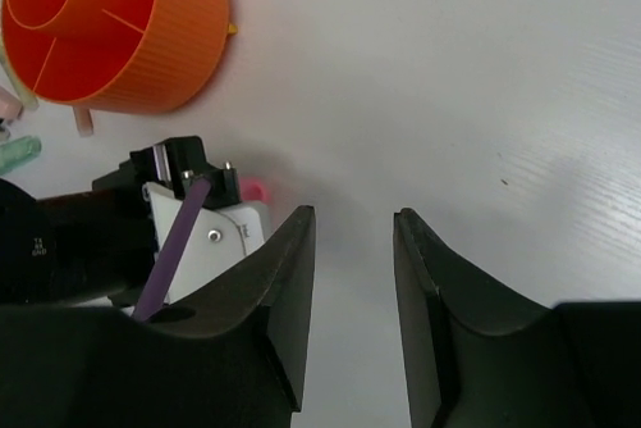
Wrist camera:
Q: Depth of the round orange tub seen at 115,4 from the viewer?
A. 70.6cm
B. 33.0cm
A: B
Q: How far must I translate sideways so my jaws align with the round orange tub seen at 115,4?
A. 15.8cm left
B. 15.8cm right
A: A
